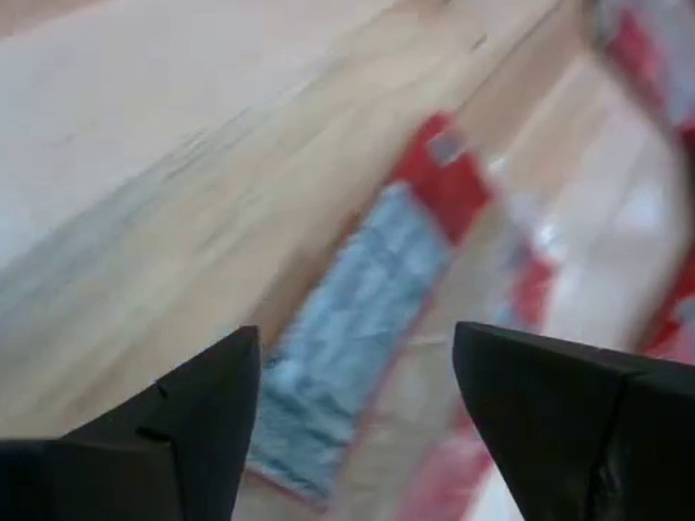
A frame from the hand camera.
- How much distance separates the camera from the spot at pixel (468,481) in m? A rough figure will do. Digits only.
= 0.18
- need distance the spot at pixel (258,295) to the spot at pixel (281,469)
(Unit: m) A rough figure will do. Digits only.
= 0.05
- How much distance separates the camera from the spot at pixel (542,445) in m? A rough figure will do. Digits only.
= 0.07
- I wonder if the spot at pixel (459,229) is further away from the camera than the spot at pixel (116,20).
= yep
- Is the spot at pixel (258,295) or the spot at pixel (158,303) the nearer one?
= spot at pixel (158,303)
